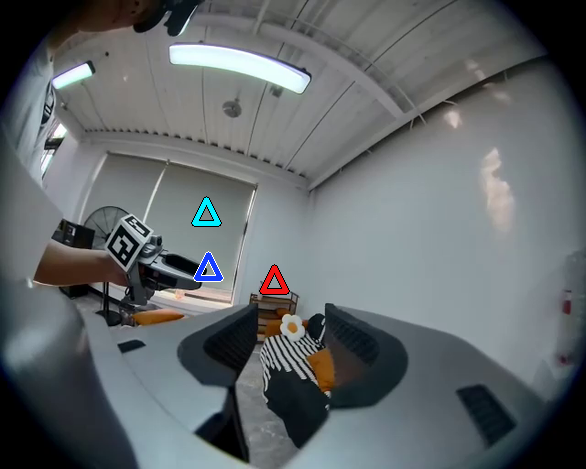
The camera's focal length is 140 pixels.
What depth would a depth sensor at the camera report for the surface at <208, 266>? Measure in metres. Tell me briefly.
The estimated depth of the surface at <208, 266> from the camera is 1.95 m.
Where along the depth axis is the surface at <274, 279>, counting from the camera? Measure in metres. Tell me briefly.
Relative to the camera, the surface at <274, 279> sits at a depth of 2.17 m.
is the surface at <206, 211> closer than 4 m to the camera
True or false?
true
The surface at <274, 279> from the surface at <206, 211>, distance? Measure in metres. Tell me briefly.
The Euclidean distance from the surface at <274, 279> to the surface at <206, 211> measures 1.58 m.
